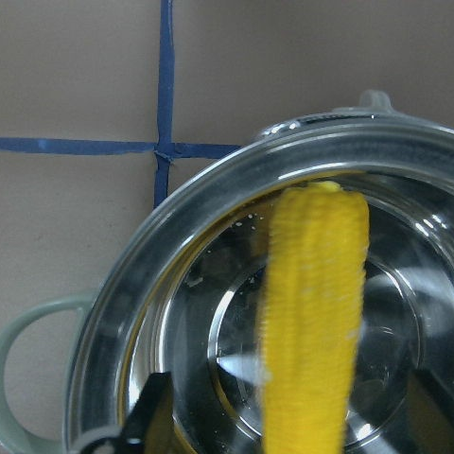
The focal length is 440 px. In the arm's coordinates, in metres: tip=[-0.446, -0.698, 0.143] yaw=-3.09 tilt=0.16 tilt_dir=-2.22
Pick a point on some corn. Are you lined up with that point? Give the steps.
Corn: pixel (310, 317)
Going straight down, the gripper lands at: (269, 348)
Error right in the picture ≈ 0.019 m
Error up in the picture ≈ 0.016 m
Picture right, in the arm's axes = (cos(yaw), sin(yaw)) = (cos(-3.09), sin(-3.09)) = (-0.999, -0.052)
Picture up, in the arm's axes = (-sin(yaw), cos(yaw)) = (0.052, -0.999)
Move = error right * picture right + error up * picture up = 0.019 * (-0.999, -0.052) + 0.016 * (0.052, -0.999) = (-0.018, -0.017) m
Goal = tip + move = (-0.446, -0.698) + (-0.018, -0.017) = (-0.464, -0.715) m
Length of the move = sqrt((-0.018)^2 + (-0.017)^2) = 0.025 m
Lined up (within 0.02 m)? 0.025 >= 0.02, so no
